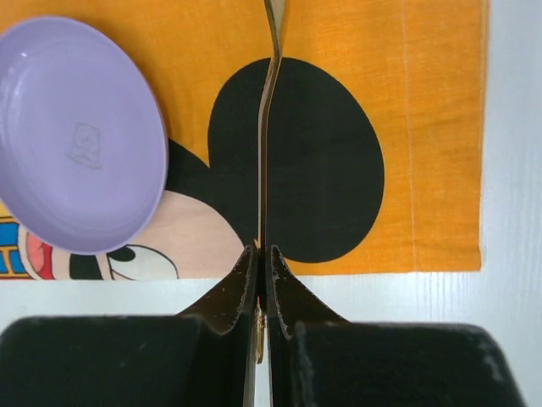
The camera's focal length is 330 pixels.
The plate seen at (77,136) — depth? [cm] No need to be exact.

30 cm.

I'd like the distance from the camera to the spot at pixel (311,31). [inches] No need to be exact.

9 in.

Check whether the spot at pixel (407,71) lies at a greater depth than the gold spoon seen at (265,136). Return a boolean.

False

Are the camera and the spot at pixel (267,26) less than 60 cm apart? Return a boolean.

True

